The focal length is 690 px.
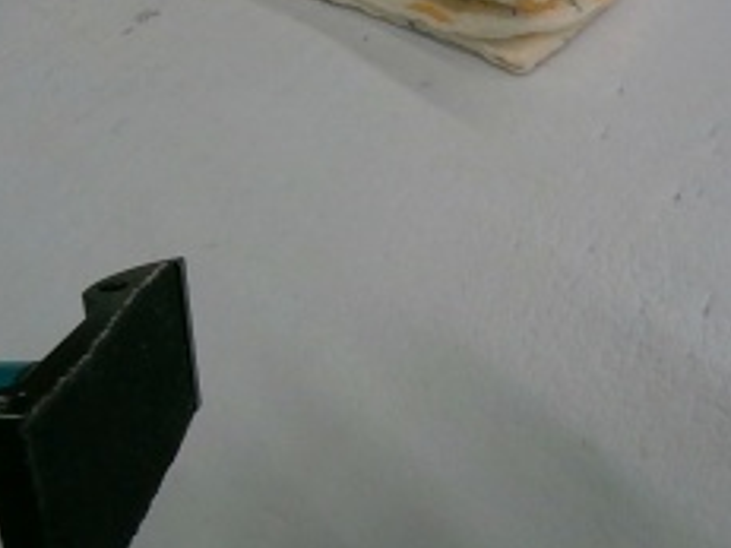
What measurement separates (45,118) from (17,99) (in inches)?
0.68

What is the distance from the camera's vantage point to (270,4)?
24.0cm

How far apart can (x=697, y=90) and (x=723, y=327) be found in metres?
0.08

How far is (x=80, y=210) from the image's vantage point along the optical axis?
19.0cm

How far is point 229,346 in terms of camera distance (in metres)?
0.16

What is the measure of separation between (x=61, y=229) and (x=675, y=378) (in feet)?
0.51

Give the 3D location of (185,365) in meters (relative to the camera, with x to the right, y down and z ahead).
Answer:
(-0.026, 0.013, 0.101)

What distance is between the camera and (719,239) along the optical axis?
6.13 inches

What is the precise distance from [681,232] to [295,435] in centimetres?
10.0

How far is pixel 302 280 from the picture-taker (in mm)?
165

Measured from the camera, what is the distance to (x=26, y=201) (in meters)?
0.20

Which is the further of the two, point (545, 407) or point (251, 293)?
point (251, 293)

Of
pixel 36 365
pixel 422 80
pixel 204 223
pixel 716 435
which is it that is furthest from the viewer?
pixel 422 80

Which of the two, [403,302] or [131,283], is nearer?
[131,283]

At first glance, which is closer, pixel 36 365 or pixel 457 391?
pixel 36 365

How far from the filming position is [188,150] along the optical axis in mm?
199

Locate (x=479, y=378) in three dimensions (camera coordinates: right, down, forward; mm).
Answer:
(24, 22, 143)

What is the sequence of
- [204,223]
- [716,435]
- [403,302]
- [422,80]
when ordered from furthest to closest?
[422,80] > [204,223] > [403,302] > [716,435]

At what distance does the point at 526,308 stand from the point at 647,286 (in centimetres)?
2.7

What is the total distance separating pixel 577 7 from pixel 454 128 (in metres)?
0.06

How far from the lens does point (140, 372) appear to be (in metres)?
0.09

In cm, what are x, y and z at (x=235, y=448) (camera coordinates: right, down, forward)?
(-2.6, 3.5, 14.2)

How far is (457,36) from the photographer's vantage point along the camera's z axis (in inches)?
8.10
